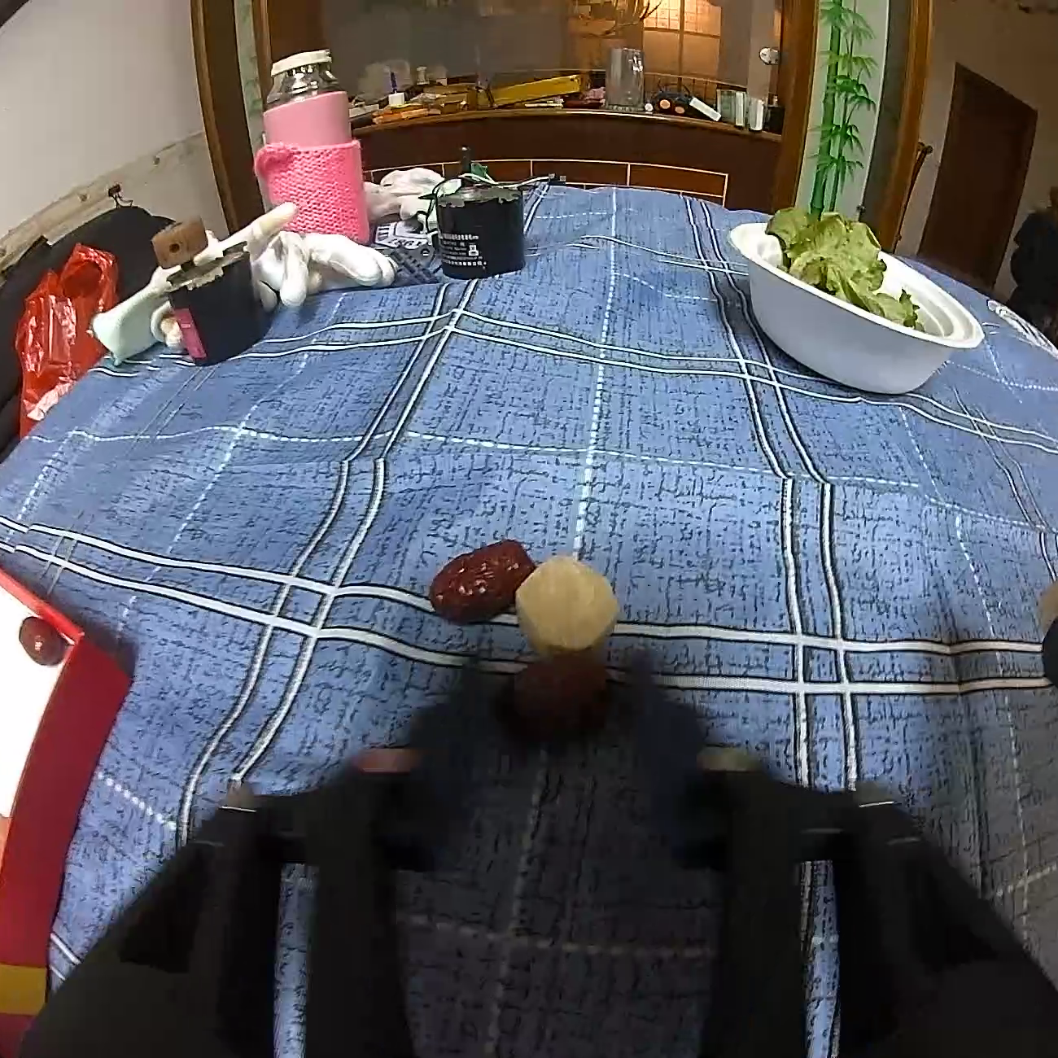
Q1. Would the red date need a longer hook than the black cup to pull it in to the camera?
A1. no

Q2. Taking min over x of the image's centre point and the pink bottle at (310,146), which would be picked, the centre or the object?
A2. the object

Q3. If the camera had to face the small dark box at (218,305) squarely, which way would it rotate, right or left?
A3. left

Q4. In the camera image, which one lacks the other on its right side: the pink bottle at (310,146) or the pale sugarcane chunk?
A4. the pale sugarcane chunk

